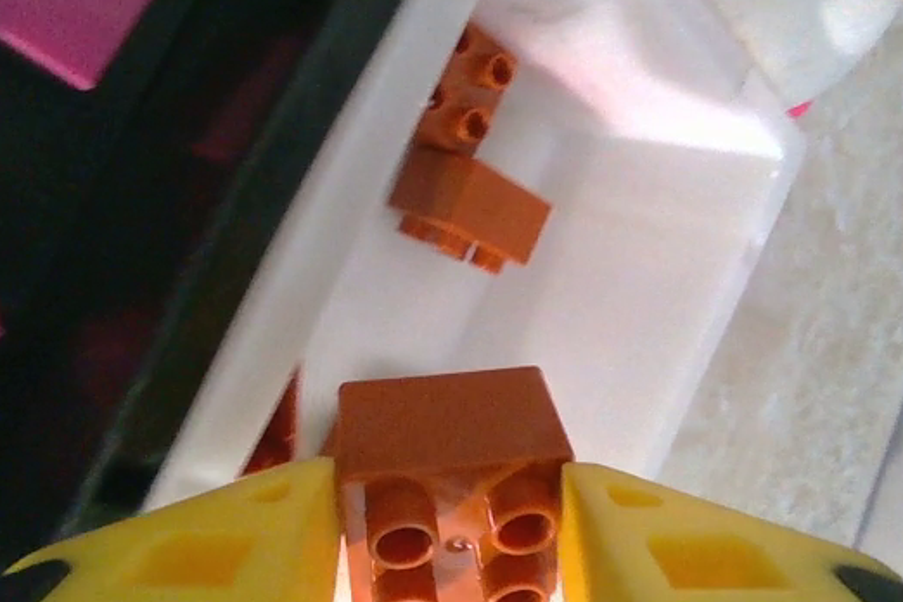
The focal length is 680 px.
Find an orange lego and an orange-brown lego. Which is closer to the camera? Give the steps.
Orange lego: pixel (480, 71), depth ≈ 17.9 cm
Orange-brown lego: pixel (448, 461), depth ≈ 9.0 cm
Compare the depths: 9.0 < 17.9
Answer: orange-brown lego
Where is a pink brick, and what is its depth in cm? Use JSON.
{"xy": [64, 6], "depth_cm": 11.5}
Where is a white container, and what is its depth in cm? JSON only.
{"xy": [637, 118], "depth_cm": 19.3}
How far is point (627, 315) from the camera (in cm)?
18.6
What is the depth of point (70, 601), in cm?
5.8
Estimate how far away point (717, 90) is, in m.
0.157
